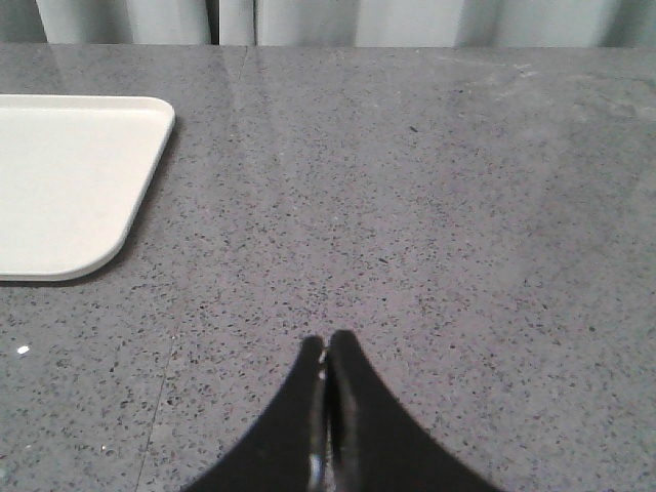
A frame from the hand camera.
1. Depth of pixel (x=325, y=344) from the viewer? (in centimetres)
25.8
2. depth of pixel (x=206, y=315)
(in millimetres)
292
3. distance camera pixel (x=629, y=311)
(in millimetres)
298
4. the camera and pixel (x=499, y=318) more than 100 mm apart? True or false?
true
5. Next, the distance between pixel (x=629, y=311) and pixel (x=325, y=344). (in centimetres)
18.3
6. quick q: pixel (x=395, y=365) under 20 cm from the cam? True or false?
false
